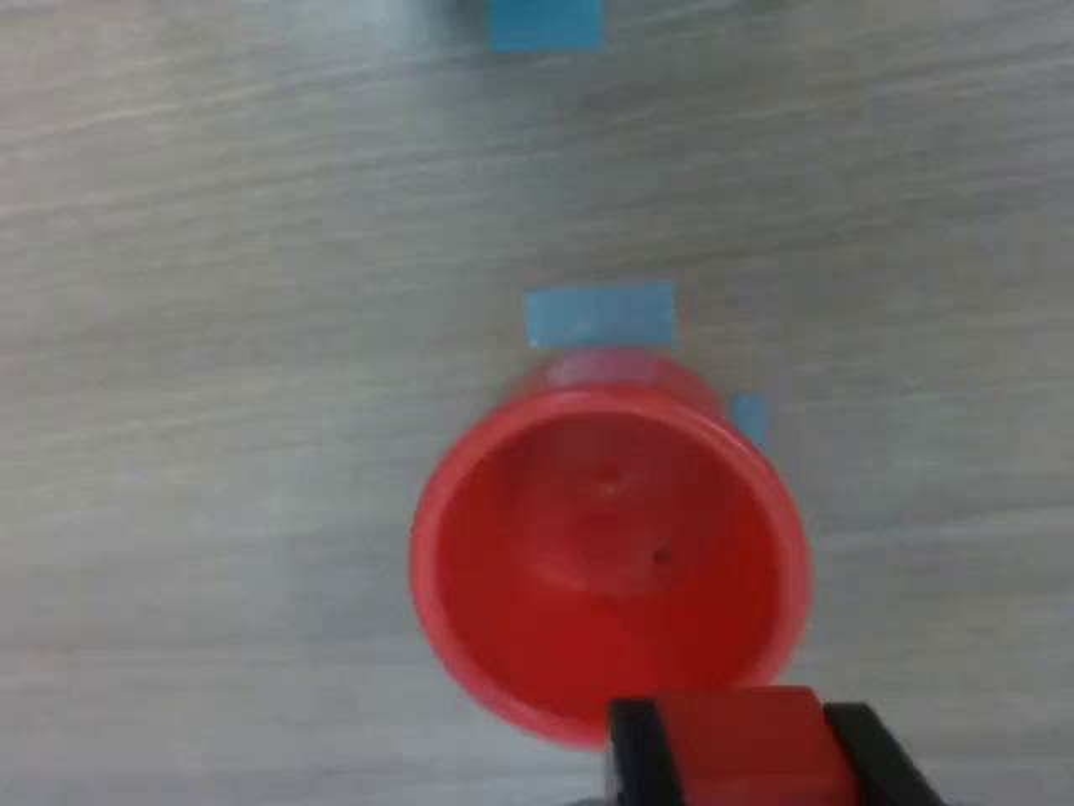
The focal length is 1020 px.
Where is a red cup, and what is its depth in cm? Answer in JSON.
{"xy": [609, 549], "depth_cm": 31.6}
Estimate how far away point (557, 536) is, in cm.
31.8
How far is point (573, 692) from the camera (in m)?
0.276
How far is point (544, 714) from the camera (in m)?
0.262
